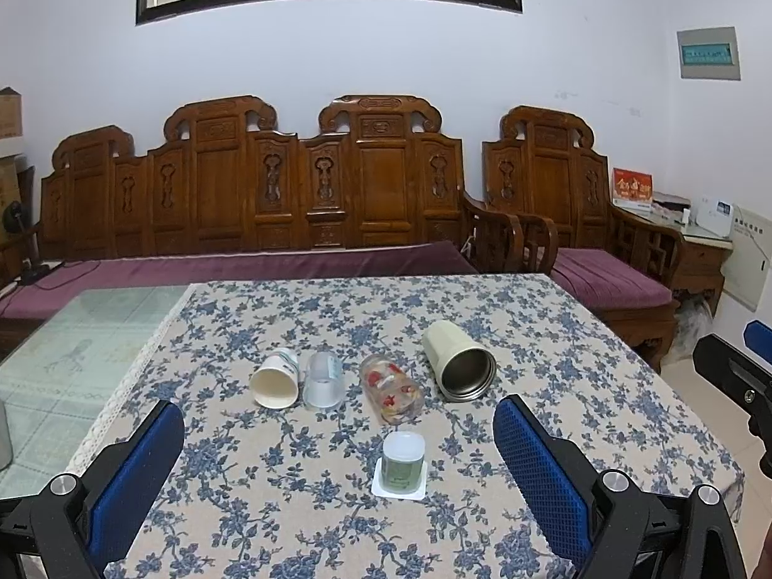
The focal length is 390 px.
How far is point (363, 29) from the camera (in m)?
1.40
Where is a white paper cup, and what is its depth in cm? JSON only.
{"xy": [275, 380], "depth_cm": 53.6}
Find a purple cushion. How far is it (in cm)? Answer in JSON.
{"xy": [604, 283], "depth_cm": 112.5}
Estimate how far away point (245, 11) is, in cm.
135.3
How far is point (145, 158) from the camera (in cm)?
155.4
